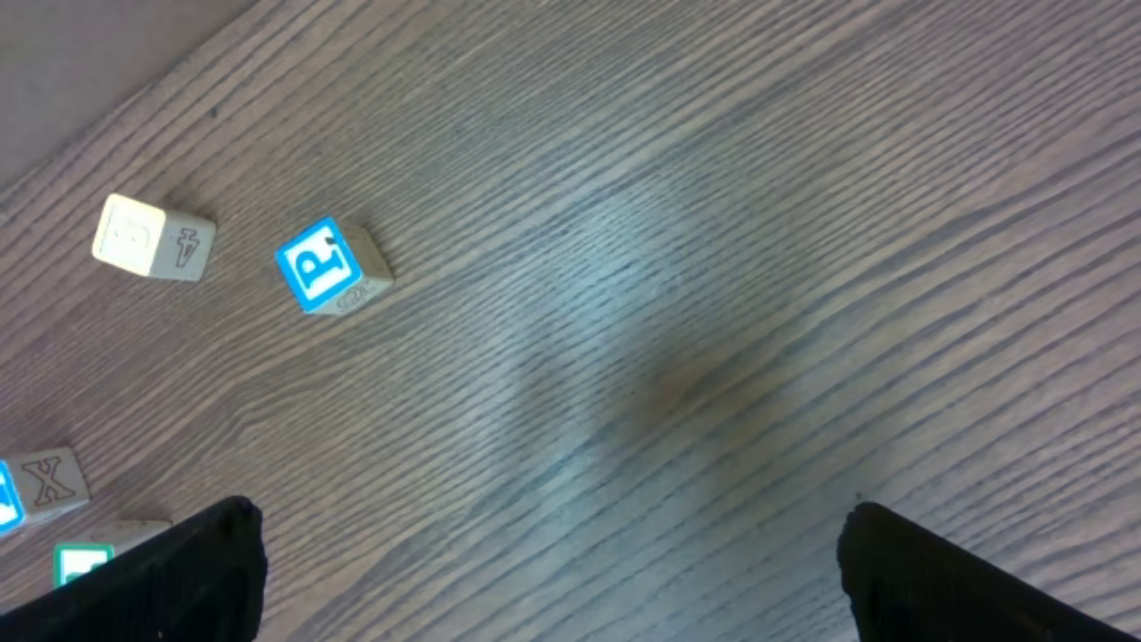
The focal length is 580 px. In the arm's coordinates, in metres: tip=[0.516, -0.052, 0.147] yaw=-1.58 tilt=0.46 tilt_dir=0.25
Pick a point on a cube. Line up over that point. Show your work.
Cube: at (152, 241)
Spot straight below the gripper: (611, 405)
Offset right in the image ≈ -0.195 m
Offset up in the image ≈ 0.068 m
Image right, in the arm's axes = (cos(yaw), sin(yaw)) = (cos(-1.58), sin(-1.58)) = (-0.009, -1.000)
Image up, in the arm's axes = (-sin(yaw), cos(yaw)) = (1.000, -0.009)
Move = offset right × image right + offset up × image up = -0.195 × (-0.009, -1.000) + 0.068 × (1.000, -0.009) = (0.070, 0.194) m
New position = tip + move = (0.516, -0.052) + (0.070, 0.194) = (0.586, 0.142) m
Distance to move = √(0.070² + 0.194²) = 0.206 m
Lined up before the move (within 0.02 m)? 0.206 ≥ 0.02, so no
